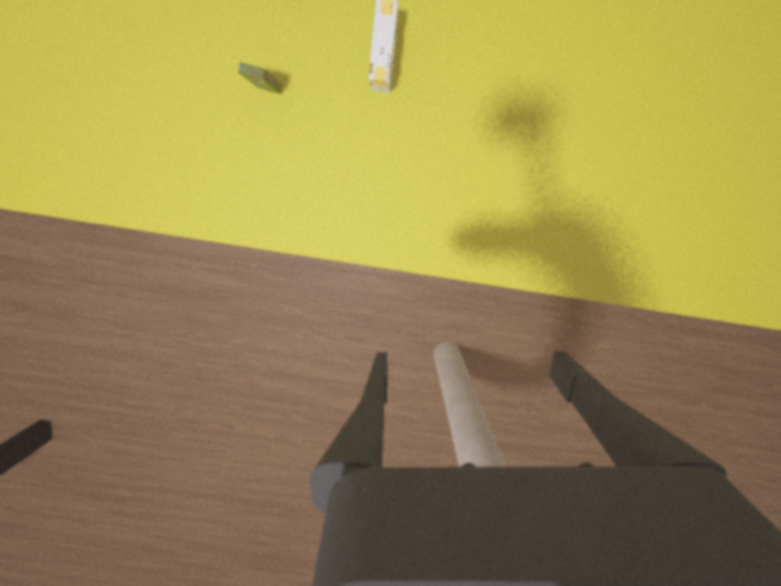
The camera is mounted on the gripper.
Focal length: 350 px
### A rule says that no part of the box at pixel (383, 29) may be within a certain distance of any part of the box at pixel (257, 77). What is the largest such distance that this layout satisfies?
About 10.1 centimeters

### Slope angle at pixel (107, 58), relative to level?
About 0°

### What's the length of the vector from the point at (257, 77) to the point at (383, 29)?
About 13.2 centimeters

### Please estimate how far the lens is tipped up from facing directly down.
About 16°

